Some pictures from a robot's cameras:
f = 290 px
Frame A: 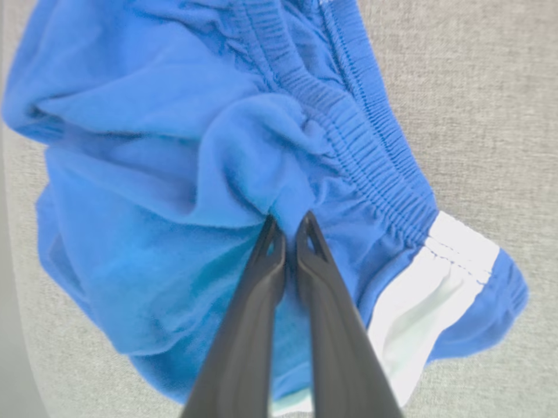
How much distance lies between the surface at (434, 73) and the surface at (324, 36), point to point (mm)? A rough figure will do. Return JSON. {"value_mm": 52}
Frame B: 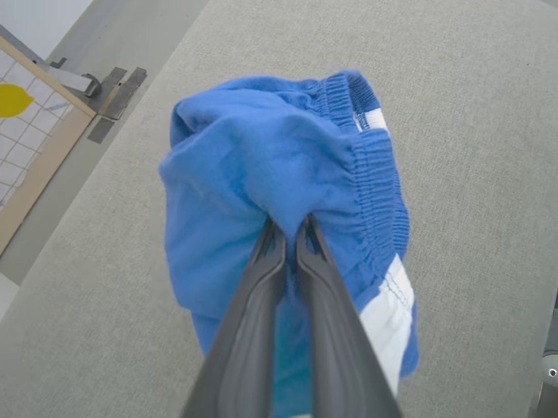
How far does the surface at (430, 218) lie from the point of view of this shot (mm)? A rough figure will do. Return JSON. {"value_mm": 265}
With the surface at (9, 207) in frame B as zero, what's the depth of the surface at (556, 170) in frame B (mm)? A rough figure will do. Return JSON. {"value_mm": -389}
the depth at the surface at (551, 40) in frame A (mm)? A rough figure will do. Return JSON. {"value_mm": 111}
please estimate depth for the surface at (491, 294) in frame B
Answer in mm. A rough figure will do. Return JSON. {"value_mm": 252}
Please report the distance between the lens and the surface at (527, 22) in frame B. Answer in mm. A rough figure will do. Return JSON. {"value_mm": 324}
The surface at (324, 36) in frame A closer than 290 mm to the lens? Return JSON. {"value": true}
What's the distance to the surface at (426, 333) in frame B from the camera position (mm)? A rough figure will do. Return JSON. {"value_mm": 242}
